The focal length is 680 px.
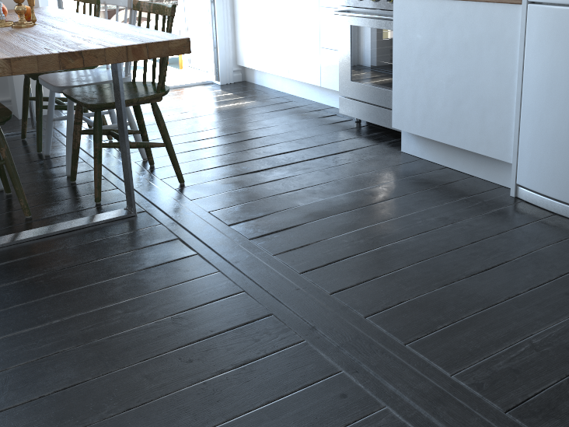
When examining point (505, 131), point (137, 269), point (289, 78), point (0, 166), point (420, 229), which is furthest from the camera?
point (289, 78)

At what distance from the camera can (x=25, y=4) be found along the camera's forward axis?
4330 mm

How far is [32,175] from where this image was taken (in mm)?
3414

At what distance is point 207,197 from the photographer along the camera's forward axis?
3037 mm

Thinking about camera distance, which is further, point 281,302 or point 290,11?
point 290,11

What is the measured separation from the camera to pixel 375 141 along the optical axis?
3.76m

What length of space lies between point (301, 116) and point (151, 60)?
2924 mm

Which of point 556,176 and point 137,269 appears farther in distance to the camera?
point 556,176

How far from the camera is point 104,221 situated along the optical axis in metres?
2.80

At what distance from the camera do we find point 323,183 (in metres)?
3.14

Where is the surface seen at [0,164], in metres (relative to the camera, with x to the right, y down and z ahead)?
(-1.14, -0.20, 2.79)

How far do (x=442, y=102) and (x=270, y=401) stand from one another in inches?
74.2

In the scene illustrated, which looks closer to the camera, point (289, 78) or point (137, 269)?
point (137, 269)

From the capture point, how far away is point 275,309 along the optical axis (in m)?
2.11

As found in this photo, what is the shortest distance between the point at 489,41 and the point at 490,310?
4.22 feet

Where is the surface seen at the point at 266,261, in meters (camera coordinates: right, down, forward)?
(-0.06, 0.17, 2.41)

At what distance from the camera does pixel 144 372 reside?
184cm

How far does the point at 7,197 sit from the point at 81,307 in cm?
120

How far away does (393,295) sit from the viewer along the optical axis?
7.08ft

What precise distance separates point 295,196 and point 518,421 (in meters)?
1.59

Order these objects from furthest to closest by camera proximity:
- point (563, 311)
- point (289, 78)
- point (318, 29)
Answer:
point (289, 78), point (318, 29), point (563, 311)

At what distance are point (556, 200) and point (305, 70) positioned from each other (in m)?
2.35

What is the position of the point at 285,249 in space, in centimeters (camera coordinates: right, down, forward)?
(0, 13, 250)
